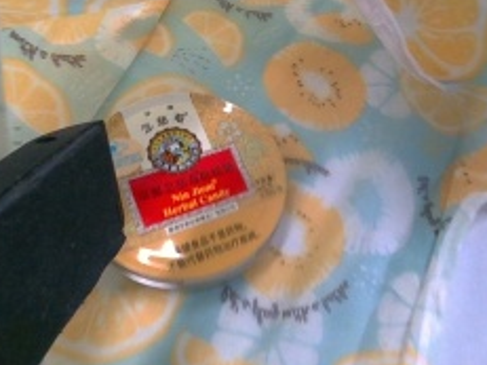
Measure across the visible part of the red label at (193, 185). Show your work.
Actual size ≈ 3.6 cm
Opposite edges: (135, 205), (239, 170)
Apparent size = √((239 − 135)² + (205 − 170)²) = 110 px
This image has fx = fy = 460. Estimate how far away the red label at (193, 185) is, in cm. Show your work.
Depth = focal length × actual size / apparent size = 460 × 3.6 / 110 = 15.1 cm
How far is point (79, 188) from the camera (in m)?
0.075
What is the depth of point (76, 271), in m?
0.075
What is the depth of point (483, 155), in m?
0.199
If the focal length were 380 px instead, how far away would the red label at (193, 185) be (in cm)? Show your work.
Depth = focal length × actual size / apparent size = 380 × 3.6 / 110 = 12.4 cm
